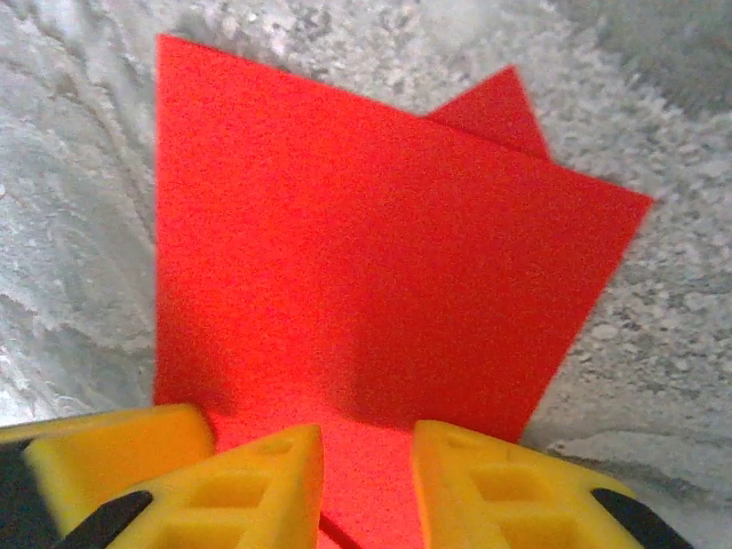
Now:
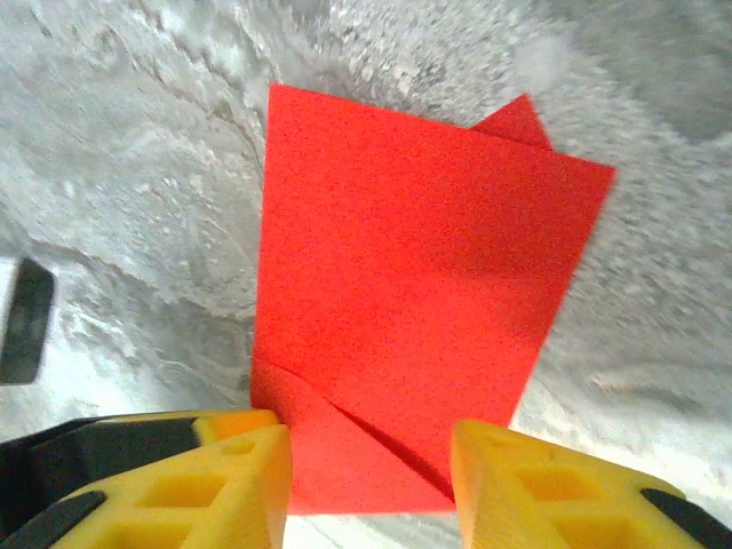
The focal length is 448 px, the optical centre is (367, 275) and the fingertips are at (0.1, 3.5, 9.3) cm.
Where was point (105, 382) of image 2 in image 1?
[4, 416]
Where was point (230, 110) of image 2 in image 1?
[74, 87]
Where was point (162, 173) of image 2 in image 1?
[15, 171]
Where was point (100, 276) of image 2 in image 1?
out of view
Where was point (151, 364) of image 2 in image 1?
[46, 398]
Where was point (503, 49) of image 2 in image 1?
out of view
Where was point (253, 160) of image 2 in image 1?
[111, 154]
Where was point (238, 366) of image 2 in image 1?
[135, 406]
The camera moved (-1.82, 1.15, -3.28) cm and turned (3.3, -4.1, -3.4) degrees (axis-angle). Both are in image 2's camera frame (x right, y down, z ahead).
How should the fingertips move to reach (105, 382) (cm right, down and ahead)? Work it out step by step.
Match in image 1: (4, 416)
Lens distortion: small
Without the rotation = (4, 416) rotated by (-3.3, 4.1, 3.4) degrees = (40, 416)
Disparity in x = 40 - 105 = -65 px
Pixels from centre = 40 - 367 = -327 px
Depth = (focal length * move right - pixels from centre * move ahead) / disparity = (448 * (-1.82) - (-327) * (-3.28)) / (-65) = (-815.36 - 1072.56) / (-65) = -1887.92 / (-65) = 29.0 cm
Right of the camera ~ -17.2 cm
Down from the camera ~ 7.0 cm
From the fingertips = (right, down, depth) - fingertips = (-17.2, 7.0, 29.0) - (0.1, 3.5, 9.3) = (-17.3, 3.5, 19.7) cm
If I closed now, would that point be between the fingertips? no
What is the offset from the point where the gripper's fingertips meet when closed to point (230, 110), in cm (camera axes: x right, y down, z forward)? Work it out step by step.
Match in image 1: (74, 87)
Lens distortion: small
Without the rotation = (74, 87) rotated by (-3.3, 4.1, 3.4) degrees = (134, 109)
Disparity in x = 134 - 230 = -96 px
Pixels from centre = 134 - 367 = -233 px
Depth = (focal length * move right - pixels from centre * move ahead) / disparity = (448 * (-1.82) - (-233) * (-3.28)) / (-96) = (-815.36 - 764.24) / (-96) = -1579.6 / (-96) = 16.5 cm
Right of the camera = (x - centre x) * depth / focal length = (230 - 367) * 16.5 / 448 = -5.0 cm
Down from the camera = (y - centre y) * depth / focal length = (110 - 275) * 16.5 / 448 = -6.1 cm
From the fingertips = (right, down, depth) - fingertips = (-5.0, -6.1, 16.5) - (0.1, 3.5, 9.3) = (-5.1, -9.6, 7.2) cm
If I closed now, would that point be between the fingertips? no
